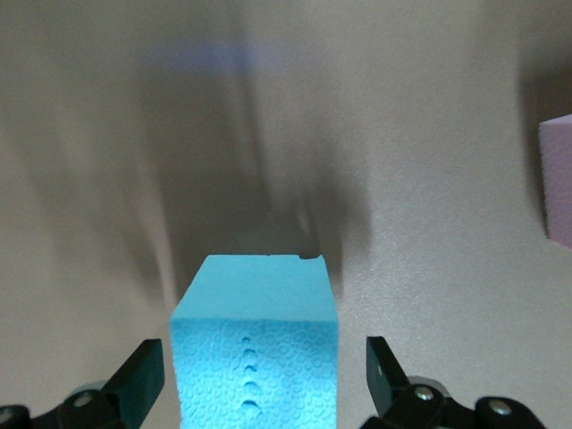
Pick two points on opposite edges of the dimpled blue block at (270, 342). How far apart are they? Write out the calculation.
Physical span ≈ 5.6 cm
Edges: (172, 342), (337, 342)
Span in pixels = 337 - 172 = 165 px
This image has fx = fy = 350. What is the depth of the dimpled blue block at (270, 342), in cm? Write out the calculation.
Depth = focal length · physical span / span in pixels = 350 · 5.6 / 165 = 11.9 cm
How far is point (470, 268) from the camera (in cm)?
17.7
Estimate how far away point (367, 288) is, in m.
0.180
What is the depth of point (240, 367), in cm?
11.9
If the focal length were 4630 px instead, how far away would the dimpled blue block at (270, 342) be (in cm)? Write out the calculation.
Depth = focal length · physical span / span in pixels = 4630 · 5.6 / 165 = 157.1 cm
